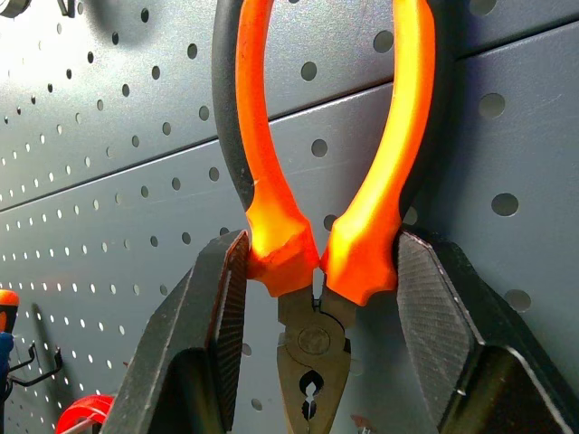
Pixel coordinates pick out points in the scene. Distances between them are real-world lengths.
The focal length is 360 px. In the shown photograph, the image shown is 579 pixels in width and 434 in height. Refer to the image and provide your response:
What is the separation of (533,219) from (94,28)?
200 mm

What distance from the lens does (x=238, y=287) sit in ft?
0.272

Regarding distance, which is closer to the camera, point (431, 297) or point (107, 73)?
point (431, 297)

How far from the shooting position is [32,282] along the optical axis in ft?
0.883

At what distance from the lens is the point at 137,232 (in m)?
0.181

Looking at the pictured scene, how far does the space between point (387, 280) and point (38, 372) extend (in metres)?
0.316

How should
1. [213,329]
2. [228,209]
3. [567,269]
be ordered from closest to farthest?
1. [213,329]
2. [567,269]
3. [228,209]

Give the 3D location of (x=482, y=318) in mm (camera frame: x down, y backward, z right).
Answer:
(18, -61, 35)

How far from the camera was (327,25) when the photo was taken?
0.107m

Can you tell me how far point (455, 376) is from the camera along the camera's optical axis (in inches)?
2.47

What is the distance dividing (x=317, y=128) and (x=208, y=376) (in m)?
0.080

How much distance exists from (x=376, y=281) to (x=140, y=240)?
131 mm

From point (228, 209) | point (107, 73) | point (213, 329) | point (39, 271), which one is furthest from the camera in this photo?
point (39, 271)

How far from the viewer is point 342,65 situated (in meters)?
0.106

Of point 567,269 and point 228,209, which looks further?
point 228,209

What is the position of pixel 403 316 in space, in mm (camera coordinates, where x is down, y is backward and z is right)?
(25, -89, 30)

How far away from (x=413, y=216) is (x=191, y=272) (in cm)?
6.0

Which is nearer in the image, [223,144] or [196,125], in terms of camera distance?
[223,144]

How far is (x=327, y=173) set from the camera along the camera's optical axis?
11.3cm

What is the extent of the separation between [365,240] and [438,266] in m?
0.019

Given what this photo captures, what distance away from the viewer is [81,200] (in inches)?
8.13

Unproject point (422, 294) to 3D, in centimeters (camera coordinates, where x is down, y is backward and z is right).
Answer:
(1.7, -7.8, 3.0)

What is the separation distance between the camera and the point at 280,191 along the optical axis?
0.286ft
